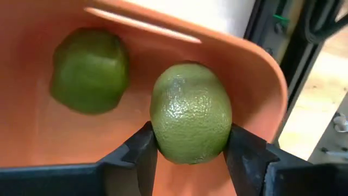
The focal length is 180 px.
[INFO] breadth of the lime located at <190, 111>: 4.1 centimetres
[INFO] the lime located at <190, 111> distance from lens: 8.1 centimetres
